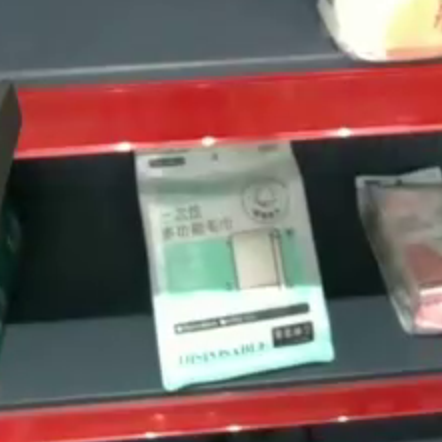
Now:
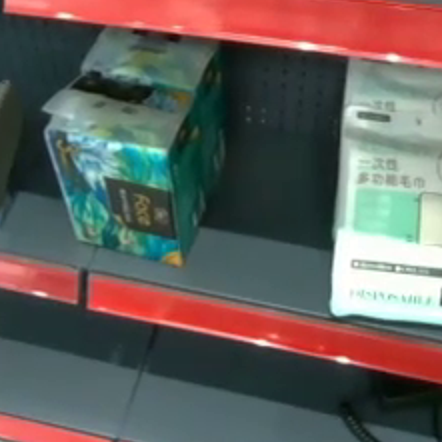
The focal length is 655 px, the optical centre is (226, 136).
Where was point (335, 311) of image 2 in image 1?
[168, 385]
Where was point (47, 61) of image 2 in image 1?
out of view
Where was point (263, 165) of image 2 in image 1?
[66, 232]
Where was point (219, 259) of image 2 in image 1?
[32, 358]
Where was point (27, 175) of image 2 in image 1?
out of view
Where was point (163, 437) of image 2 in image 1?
out of view
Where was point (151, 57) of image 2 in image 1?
out of view
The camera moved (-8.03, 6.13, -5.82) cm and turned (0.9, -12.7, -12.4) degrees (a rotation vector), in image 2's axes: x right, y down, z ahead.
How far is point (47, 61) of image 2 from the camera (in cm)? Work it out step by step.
In image 1: out of view, so can't triangulate
Depth ≈ 84.3 cm
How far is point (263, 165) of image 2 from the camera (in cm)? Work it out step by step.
In image 1: (66, 232)
Lens distortion: small
With the camera's turn undone = (66, 232) rotated by (-0.9, 12.7, 12.4) degrees = (196, 219)
Parallax in x = 196 − 263 = -67 px
Pixels from centre = 196 − 226 = -30 px
Depth = (focal length × move right − pixels from centre × move ahead) / parallax = (655 × (-8.03) − (-30) × (-5.82)) / (-67) = (-5259.65 − 174.6) / (-67) = -5434.25 / (-67) = 81.1 cm
